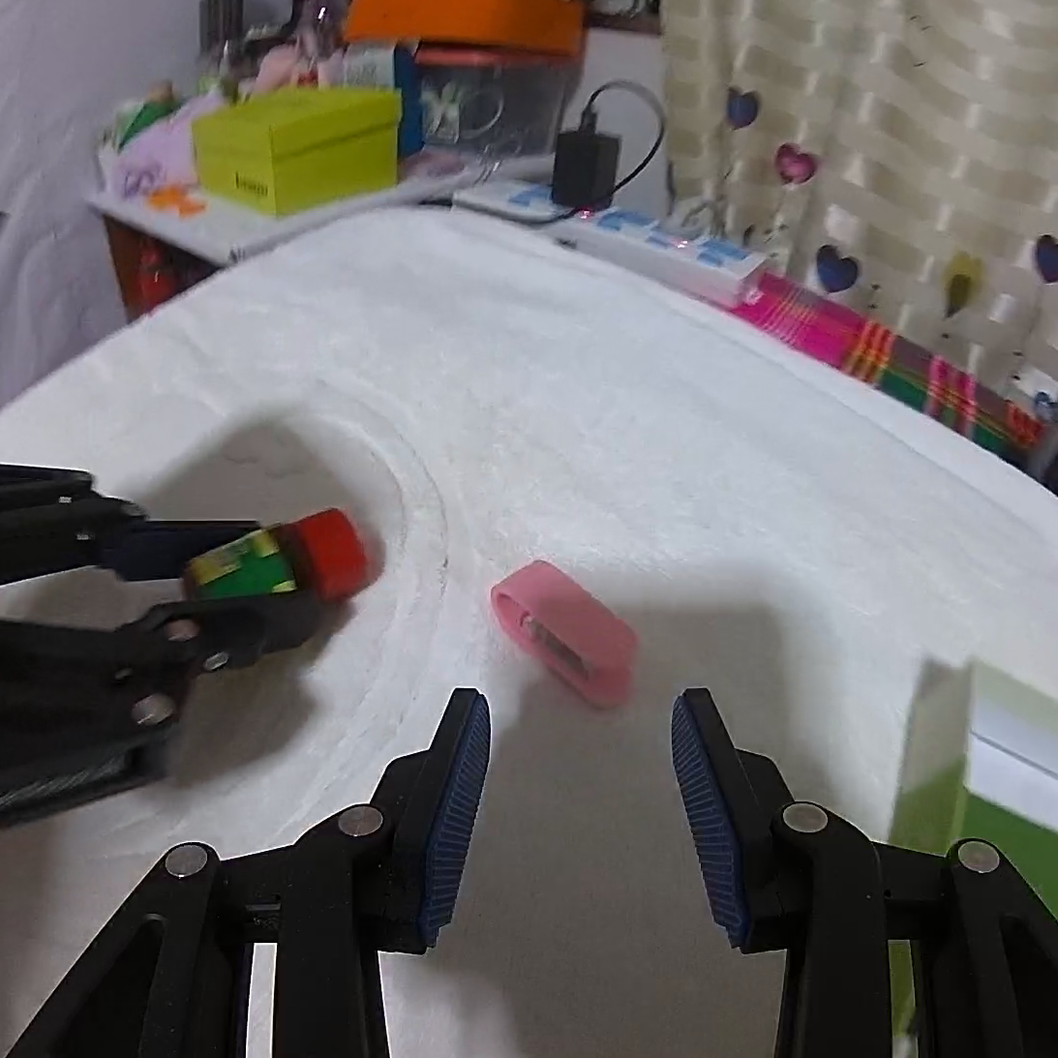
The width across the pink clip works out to 27 mm.
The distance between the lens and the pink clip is 169 mm.
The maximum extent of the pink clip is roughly 50 mm.
